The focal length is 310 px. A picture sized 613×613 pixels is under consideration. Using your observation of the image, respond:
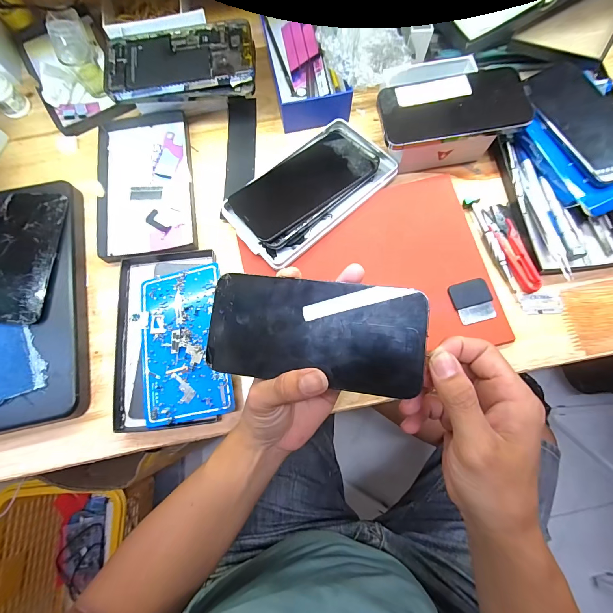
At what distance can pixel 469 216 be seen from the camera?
34.5 centimetres

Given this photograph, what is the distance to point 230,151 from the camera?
37.7 cm

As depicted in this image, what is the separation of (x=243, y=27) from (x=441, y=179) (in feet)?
0.877

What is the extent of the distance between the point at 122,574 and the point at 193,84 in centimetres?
46.2

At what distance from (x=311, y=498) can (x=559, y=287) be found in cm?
40.2

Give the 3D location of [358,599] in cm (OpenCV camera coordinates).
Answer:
(4.4, 24.5, 26.3)

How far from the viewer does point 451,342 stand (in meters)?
0.222

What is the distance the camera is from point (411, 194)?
35.2 centimetres

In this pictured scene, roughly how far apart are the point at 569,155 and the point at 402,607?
18.50 inches

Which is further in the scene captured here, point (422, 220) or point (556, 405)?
point (556, 405)

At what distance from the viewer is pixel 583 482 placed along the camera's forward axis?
33.94 inches

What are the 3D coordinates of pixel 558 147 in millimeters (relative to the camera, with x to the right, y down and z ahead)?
(263, -165, 328)

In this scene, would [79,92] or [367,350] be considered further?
[79,92]

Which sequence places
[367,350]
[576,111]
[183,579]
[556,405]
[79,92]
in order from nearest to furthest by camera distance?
[367,350], [183,579], [576,111], [79,92], [556,405]

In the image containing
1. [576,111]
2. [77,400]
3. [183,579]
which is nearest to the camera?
[183,579]

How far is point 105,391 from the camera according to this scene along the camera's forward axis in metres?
0.324

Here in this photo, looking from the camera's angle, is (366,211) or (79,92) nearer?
(366,211)

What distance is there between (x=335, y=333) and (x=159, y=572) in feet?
0.815

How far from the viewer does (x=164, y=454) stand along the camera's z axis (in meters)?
0.597

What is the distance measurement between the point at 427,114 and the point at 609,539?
1161 mm

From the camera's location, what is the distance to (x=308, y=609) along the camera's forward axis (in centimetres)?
24.0

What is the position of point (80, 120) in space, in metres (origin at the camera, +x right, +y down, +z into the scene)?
(-0.274, -0.226, 0.381)

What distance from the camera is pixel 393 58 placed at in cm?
31.5
